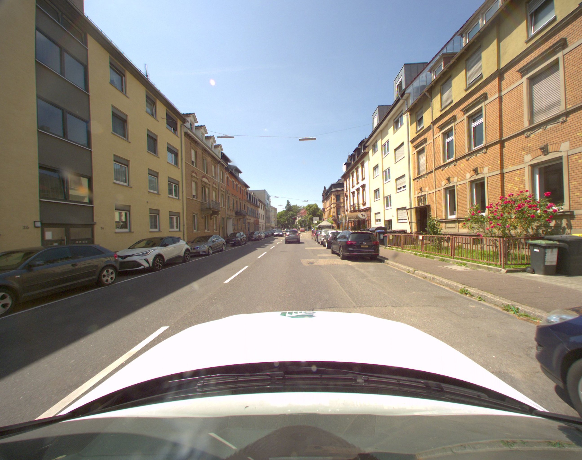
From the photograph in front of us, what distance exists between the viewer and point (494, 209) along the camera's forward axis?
9.92 meters

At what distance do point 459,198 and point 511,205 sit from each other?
4928mm

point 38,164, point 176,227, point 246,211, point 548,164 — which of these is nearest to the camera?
point 548,164

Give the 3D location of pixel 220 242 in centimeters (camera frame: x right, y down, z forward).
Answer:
(-613, 117, 1800)

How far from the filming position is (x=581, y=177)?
6.95 meters

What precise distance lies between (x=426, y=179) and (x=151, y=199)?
19.5m

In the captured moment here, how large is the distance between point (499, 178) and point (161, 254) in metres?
15.4

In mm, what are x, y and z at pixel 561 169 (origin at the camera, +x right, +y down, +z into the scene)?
(9084, -2008, 7415)

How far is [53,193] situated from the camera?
10929mm

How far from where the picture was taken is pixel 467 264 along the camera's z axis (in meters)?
7.72

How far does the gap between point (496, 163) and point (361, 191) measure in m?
21.8

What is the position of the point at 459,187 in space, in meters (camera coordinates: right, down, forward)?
(9.12, -2.24, 12.07)

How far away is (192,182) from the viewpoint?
72.2 ft

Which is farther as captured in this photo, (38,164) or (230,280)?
(38,164)

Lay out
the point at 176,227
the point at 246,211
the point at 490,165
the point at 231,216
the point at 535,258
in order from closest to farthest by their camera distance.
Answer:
the point at 535,258 → the point at 490,165 → the point at 176,227 → the point at 231,216 → the point at 246,211

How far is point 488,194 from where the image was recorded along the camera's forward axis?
10.2 metres

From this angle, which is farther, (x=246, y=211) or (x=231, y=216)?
(x=246, y=211)

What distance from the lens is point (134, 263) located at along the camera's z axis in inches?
348

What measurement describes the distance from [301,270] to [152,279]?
5.28 metres

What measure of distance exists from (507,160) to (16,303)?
16.5 m

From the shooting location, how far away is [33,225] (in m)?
8.43

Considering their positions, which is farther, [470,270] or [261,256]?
[261,256]

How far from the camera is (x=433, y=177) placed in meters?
14.5
